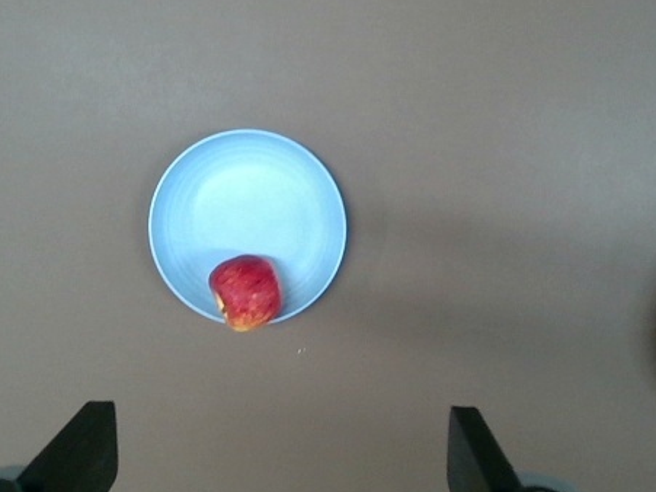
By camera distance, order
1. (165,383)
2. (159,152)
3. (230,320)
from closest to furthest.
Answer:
(230,320)
(159,152)
(165,383)

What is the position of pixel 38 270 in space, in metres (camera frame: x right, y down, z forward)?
(-0.311, 0.026, 0.598)

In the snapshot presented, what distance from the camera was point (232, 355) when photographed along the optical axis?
0.619 metres

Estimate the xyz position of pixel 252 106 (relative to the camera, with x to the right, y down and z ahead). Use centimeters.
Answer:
(-7.8, -14.3, 57.5)

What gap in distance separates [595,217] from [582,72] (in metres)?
0.153

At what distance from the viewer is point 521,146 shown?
587 mm

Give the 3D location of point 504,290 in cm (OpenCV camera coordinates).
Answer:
(19.0, 4.7, 61.3)

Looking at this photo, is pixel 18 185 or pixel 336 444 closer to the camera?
pixel 18 185

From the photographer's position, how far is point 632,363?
629 millimetres

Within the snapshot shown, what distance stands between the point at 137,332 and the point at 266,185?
0.215 meters

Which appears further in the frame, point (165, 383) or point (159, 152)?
point (165, 383)

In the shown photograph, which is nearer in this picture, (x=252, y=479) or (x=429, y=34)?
(x=429, y=34)

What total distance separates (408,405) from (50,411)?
39.8 centimetres

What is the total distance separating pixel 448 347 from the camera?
0.622 meters

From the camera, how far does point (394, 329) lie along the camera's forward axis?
24.32 inches

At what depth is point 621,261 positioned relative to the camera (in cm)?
61.0

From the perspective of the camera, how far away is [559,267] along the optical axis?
0.610 meters

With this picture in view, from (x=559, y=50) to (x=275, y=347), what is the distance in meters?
0.430

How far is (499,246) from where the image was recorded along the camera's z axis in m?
0.605

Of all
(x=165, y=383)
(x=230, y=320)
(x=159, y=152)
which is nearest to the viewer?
(x=230, y=320)

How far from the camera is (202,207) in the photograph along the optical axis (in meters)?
0.583

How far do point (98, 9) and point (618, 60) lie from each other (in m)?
0.535

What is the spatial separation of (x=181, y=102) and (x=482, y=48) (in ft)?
1.028
